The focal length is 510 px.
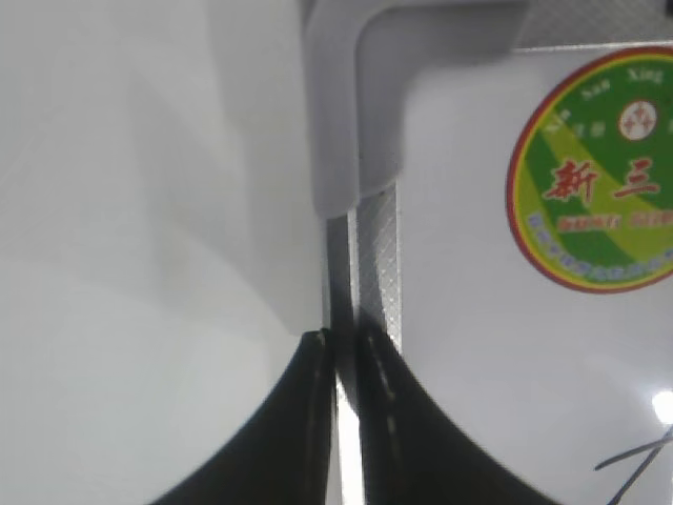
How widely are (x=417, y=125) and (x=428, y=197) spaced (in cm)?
1.6

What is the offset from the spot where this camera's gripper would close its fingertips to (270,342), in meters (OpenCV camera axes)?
(-0.019, -0.007, 0.008)

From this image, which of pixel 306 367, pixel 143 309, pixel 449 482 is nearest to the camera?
pixel 449 482

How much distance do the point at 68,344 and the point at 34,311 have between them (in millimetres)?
12

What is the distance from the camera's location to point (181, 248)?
0.410 ft

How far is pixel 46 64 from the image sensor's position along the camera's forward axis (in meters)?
0.111

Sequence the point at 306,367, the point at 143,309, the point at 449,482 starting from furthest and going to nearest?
the point at 143,309 > the point at 306,367 > the point at 449,482

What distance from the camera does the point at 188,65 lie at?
109 mm

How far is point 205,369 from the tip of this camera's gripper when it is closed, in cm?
3.9

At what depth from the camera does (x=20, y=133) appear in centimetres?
11.7

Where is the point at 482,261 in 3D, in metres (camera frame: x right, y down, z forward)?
(0.034, 0.006, 0.123)

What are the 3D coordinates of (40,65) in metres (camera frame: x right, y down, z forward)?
(-0.064, -0.037, 0.111)

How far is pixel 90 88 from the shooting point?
113 mm

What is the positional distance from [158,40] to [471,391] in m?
0.109

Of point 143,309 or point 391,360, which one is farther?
point 143,309

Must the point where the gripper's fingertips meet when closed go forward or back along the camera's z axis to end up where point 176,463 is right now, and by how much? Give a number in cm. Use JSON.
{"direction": "forward", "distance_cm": 2.7}

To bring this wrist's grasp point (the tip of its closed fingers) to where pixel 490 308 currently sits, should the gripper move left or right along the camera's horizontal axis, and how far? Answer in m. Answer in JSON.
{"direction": "right", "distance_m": 0.035}

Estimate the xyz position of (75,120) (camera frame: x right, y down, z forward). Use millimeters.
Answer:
(-59, -26, 115)

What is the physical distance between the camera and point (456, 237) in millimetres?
121

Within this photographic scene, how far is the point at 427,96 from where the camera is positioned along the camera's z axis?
0.110 metres

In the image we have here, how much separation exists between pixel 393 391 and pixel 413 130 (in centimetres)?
5.5

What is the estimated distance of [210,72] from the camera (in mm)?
109

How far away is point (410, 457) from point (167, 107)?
8.5 cm

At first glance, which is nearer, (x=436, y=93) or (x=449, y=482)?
(x=449, y=482)

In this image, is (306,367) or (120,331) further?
(120,331)

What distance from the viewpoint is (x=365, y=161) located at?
11.3 centimetres

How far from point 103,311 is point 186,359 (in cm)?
2.4
